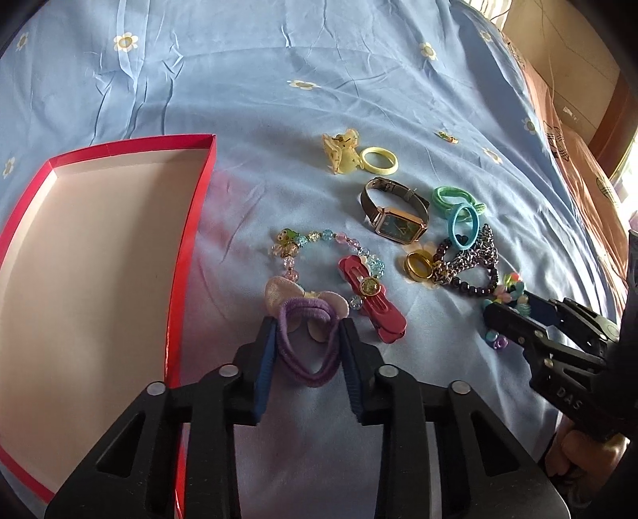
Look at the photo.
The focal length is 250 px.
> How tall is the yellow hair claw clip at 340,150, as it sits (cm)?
As it sits, the yellow hair claw clip at 340,150 is 3.0cm tall.
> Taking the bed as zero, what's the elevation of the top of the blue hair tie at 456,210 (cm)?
Measured up from the bed, the highest point of the blue hair tie at 456,210 is at 1.8cm.
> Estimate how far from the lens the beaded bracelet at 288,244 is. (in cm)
The estimated depth of the beaded bracelet at 288,244 from the camera is 15.9cm.
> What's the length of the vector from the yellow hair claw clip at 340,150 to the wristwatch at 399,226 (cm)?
Straight-line distance, the yellow hair claw clip at 340,150 to the wristwatch at 399,226: 8.3cm.
